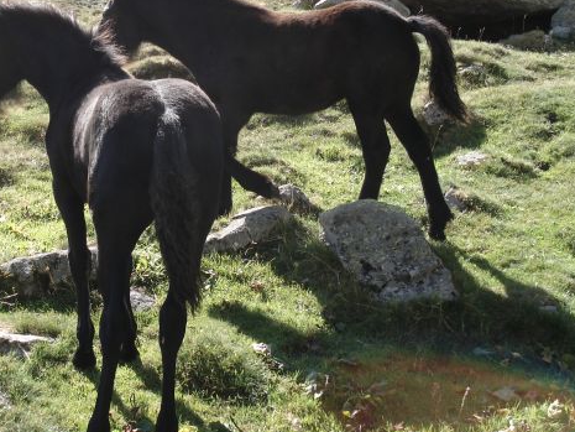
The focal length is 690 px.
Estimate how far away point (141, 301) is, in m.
6.836
